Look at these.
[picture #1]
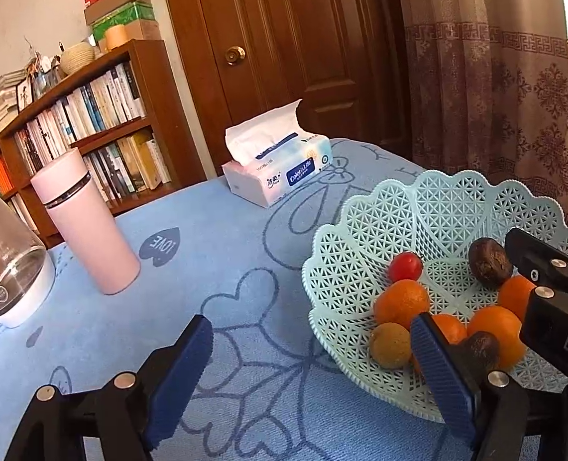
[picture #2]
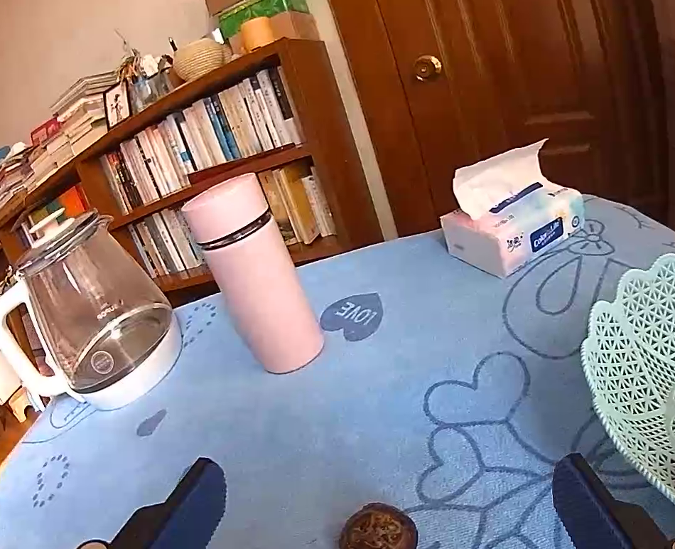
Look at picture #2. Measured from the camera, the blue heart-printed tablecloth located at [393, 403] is 291 mm away.
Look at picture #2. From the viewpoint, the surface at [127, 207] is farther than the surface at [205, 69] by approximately 357 mm.
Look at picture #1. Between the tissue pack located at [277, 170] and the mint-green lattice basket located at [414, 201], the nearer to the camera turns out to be the mint-green lattice basket.
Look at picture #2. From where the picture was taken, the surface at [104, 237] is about 414 mm away.
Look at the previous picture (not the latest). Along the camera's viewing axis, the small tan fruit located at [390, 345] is 158 mm out.
